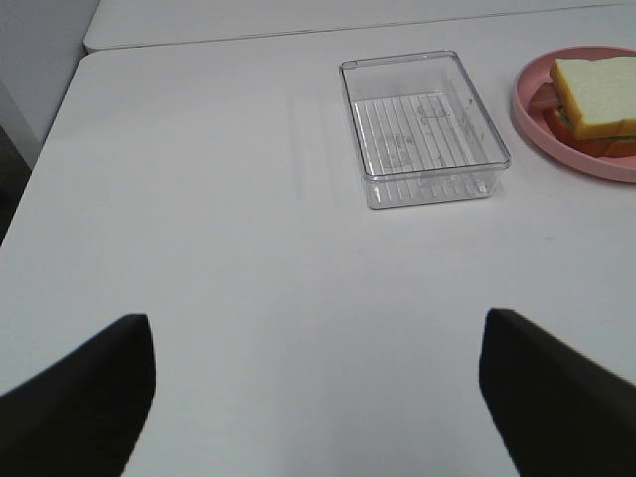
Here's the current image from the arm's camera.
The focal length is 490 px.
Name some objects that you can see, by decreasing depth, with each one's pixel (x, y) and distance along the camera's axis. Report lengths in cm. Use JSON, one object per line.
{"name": "pink plate", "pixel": [535, 74], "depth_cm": 57.7}
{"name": "sandwich", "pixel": [593, 113], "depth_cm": 47.7}

